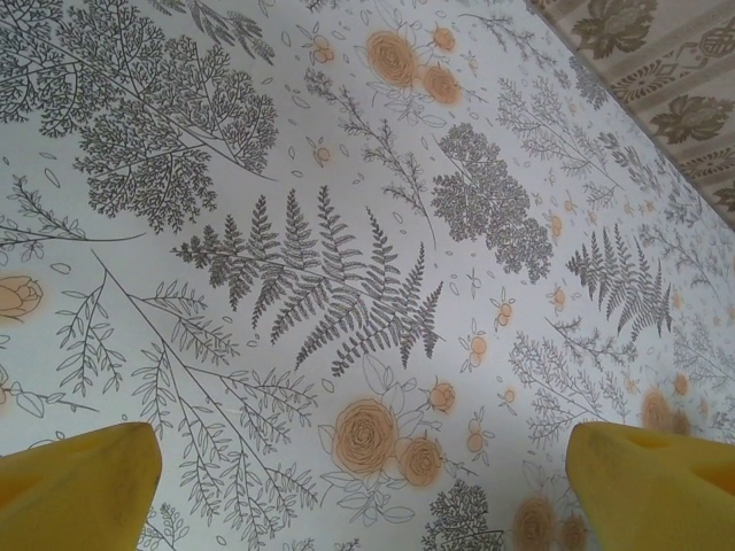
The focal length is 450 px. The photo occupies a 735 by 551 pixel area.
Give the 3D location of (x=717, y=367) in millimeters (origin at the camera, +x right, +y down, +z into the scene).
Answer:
(357, 95, 458)

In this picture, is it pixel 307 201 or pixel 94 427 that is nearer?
pixel 94 427

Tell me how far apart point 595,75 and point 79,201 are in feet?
1.445

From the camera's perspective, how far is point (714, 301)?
0.479 meters

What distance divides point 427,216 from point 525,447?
17.0 cm

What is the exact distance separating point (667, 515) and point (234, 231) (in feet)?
0.662

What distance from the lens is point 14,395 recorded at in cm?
17.1

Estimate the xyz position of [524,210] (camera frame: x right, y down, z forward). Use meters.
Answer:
(0.117, -0.050, 0.341)

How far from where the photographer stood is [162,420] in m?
0.195

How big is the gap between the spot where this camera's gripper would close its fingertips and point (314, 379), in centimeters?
14.5

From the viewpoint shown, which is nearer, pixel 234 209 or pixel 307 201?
pixel 234 209

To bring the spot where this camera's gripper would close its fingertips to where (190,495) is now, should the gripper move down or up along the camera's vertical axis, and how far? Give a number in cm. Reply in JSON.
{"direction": "down", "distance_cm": 6.3}

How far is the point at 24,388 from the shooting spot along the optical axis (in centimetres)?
17.3

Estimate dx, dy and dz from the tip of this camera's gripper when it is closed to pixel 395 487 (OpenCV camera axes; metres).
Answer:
(0.012, 0.083, 0.155)

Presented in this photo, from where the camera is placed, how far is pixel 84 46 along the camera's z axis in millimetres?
203

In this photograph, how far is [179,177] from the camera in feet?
0.706

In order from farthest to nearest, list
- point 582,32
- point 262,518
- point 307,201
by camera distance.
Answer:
point 582,32 → point 307,201 → point 262,518

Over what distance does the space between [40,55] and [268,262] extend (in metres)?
0.133

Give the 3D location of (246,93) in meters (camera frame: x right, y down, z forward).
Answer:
(-0.067, -0.098, 0.240)

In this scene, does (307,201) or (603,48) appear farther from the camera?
(603,48)

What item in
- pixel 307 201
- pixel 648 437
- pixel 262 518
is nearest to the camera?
pixel 648 437

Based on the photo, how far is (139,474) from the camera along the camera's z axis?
88 mm

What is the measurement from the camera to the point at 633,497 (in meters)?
0.080

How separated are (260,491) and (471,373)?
5.75 inches

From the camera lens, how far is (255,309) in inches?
8.82

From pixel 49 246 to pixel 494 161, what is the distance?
279mm

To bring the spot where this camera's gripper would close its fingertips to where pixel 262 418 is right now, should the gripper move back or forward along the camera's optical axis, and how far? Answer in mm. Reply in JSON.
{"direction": "forward", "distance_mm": 124}
